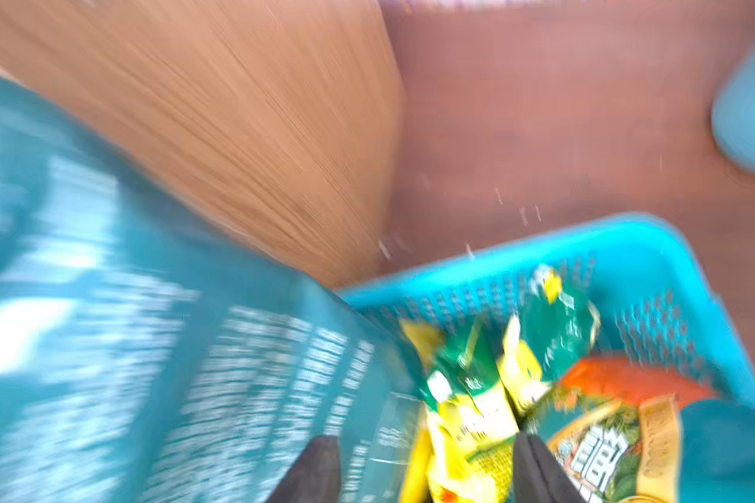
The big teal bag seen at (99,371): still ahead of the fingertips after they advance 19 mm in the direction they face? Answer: Yes
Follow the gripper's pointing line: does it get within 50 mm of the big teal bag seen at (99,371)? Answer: No
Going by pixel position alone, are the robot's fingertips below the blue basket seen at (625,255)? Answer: Yes.
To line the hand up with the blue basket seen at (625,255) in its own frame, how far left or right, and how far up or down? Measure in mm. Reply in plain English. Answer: It's 147 mm to the right and 53 mm down in the gripper's frame.
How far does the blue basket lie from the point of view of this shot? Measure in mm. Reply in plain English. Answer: I'd say 289 mm.
